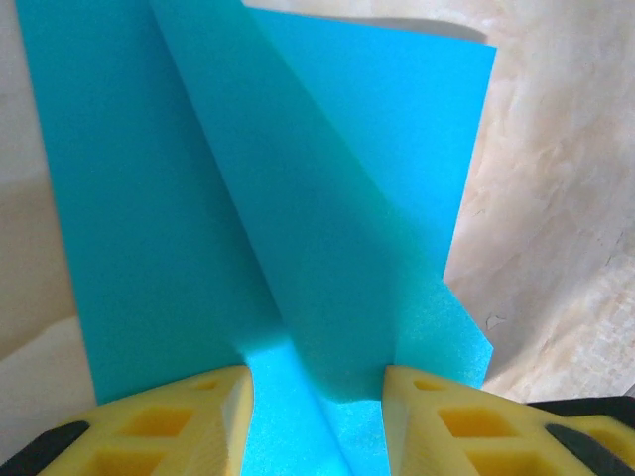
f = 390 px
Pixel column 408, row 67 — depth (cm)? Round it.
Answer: Roughly 8 cm.
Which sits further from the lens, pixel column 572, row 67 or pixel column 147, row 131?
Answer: Pixel column 572, row 67.
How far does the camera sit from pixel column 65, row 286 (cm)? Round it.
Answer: Roughly 6 cm.
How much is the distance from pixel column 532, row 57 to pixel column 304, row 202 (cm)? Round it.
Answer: Roughly 9 cm.
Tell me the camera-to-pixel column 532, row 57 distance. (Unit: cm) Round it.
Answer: Roughly 11 cm.
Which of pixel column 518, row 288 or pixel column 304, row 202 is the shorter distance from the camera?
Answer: Pixel column 304, row 202.
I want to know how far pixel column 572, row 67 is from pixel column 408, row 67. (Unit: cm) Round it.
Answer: Roughly 8 cm.
